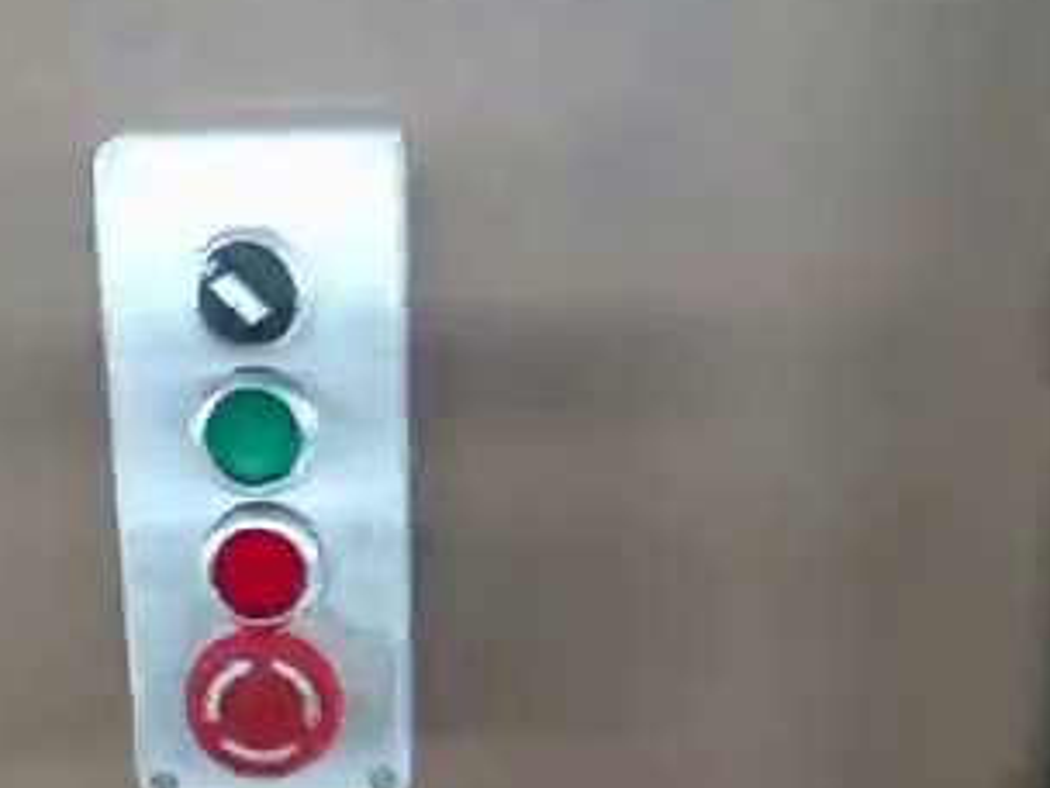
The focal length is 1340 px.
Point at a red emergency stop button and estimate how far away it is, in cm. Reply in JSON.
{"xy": [264, 692], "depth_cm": 32.4}
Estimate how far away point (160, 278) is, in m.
0.31
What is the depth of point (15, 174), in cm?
37.2
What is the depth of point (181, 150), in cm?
30.3
